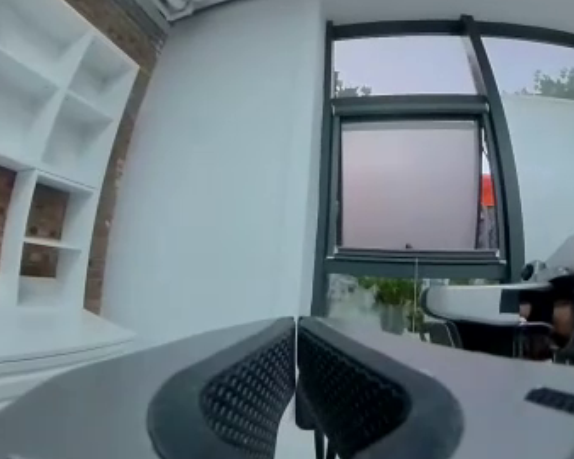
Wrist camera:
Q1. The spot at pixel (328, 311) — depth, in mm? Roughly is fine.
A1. Roughly 1242mm from the viewpoint.

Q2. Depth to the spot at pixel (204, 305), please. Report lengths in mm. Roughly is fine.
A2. Approximately 1075mm.

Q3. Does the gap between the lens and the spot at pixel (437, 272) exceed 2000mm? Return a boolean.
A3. False

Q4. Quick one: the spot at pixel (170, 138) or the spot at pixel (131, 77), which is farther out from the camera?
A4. That's the spot at pixel (170, 138).

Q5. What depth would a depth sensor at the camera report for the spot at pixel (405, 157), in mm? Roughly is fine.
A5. Estimated at 1210mm.

